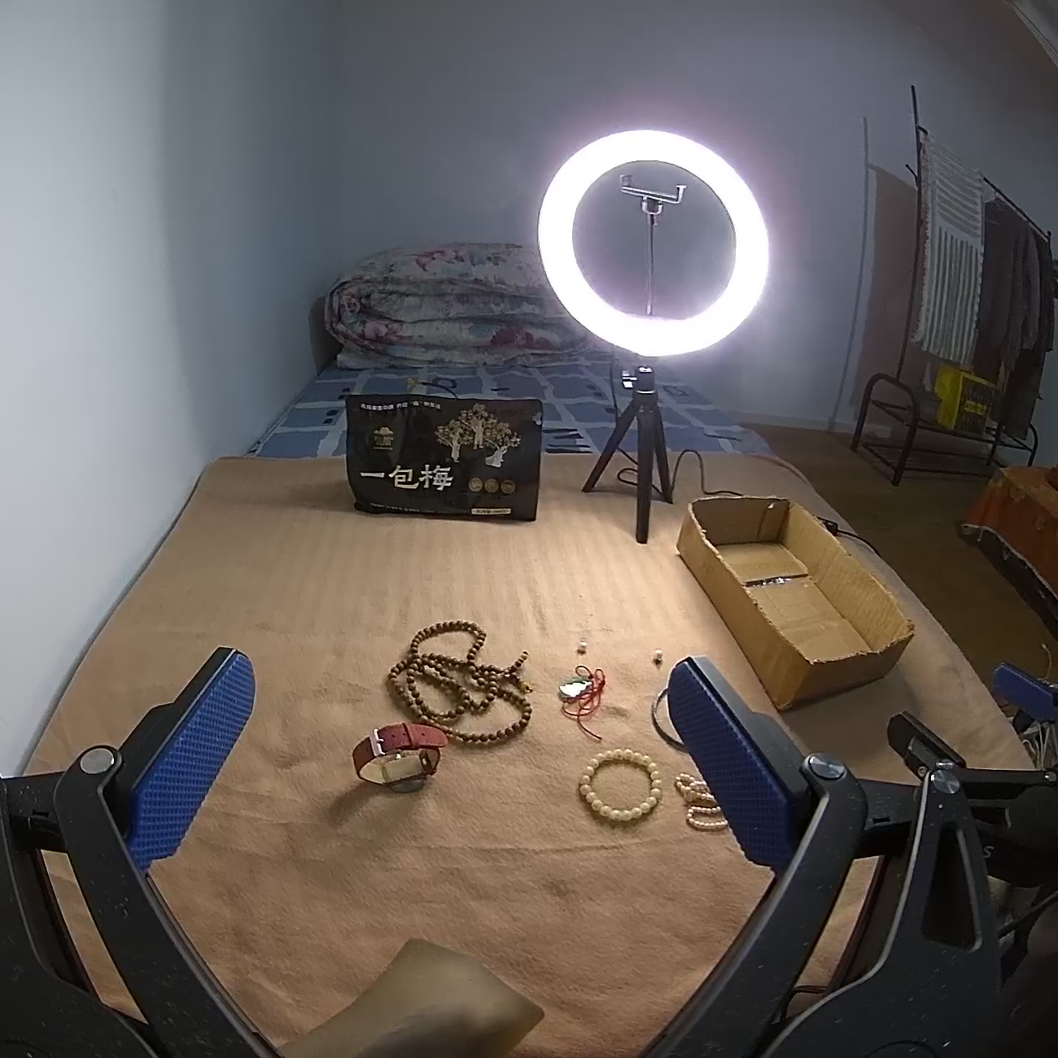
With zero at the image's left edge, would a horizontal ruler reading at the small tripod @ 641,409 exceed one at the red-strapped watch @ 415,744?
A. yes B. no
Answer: A
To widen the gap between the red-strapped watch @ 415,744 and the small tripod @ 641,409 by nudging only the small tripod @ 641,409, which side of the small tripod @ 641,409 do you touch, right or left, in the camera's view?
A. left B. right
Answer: A
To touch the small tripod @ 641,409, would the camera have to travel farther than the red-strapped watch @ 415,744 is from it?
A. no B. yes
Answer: B
